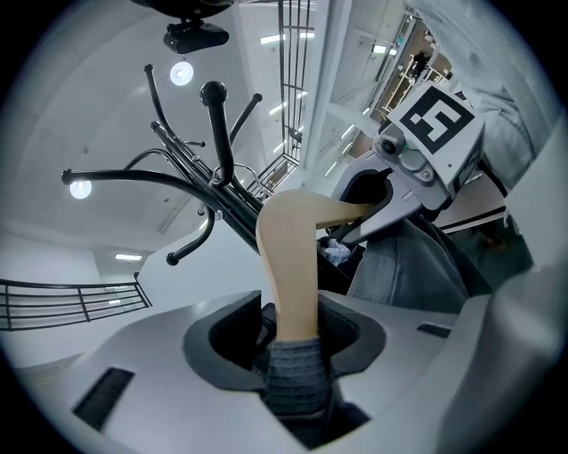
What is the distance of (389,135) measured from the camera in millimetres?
96

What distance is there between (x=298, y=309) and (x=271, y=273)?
3.2cm

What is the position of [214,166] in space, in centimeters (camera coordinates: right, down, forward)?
(-291.0, -249.2, 490.9)

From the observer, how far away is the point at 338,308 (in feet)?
0.23

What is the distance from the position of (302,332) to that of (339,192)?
6.43 inches

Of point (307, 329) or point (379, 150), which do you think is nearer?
point (307, 329)

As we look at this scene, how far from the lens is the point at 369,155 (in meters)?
0.14

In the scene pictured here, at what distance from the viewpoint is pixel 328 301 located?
0.262 feet

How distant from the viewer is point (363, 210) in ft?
0.48

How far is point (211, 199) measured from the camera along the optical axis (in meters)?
0.16

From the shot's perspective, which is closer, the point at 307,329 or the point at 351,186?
the point at 307,329

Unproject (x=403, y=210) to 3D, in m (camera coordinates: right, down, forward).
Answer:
(0.118, -0.015, 0.107)

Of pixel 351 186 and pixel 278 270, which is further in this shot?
pixel 351 186

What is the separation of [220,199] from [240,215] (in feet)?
0.11

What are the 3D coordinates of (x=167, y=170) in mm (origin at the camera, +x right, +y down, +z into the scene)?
(-3806, -1807, 3335)

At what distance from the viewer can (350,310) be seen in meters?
0.06

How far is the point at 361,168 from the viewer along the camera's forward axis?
143 millimetres

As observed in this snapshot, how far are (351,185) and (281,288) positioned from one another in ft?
0.47

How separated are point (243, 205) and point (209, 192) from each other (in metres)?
0.05

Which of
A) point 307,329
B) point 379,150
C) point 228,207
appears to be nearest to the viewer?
point 307,329

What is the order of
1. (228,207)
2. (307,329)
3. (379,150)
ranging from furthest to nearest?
(228,207) > (379,150) > (307,329)

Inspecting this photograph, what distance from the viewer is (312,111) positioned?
2.54m
